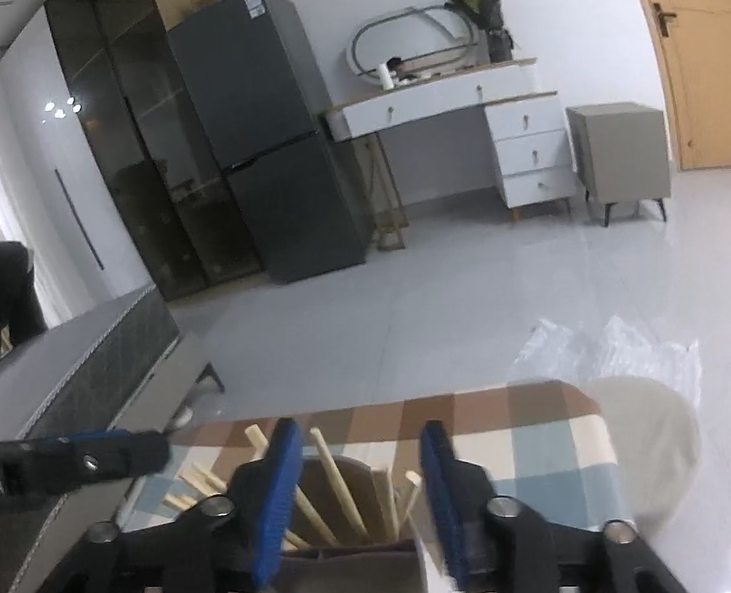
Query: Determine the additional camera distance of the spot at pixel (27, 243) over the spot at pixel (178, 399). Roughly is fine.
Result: 843 mm behind.
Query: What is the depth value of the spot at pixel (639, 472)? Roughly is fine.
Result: Looks like 405 mm.
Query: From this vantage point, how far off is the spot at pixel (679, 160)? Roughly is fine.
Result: I'd estimate 1666 mm.
